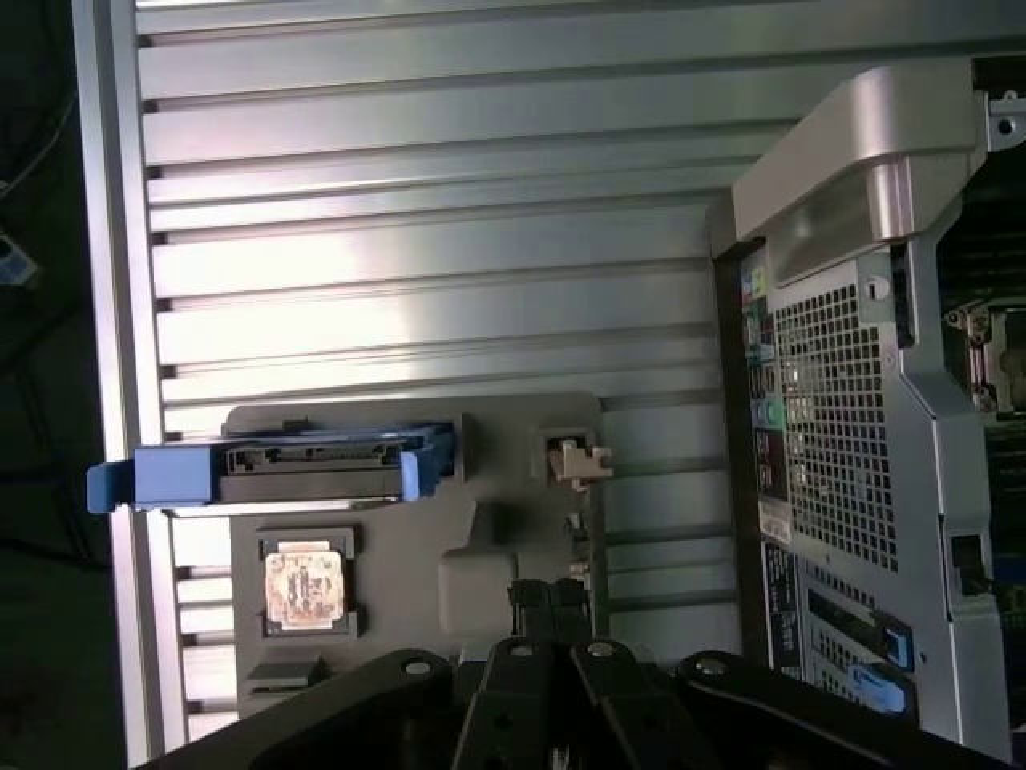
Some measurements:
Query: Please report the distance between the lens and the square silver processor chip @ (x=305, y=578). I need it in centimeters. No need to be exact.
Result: 35
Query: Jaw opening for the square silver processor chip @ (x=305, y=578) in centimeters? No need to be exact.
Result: 4
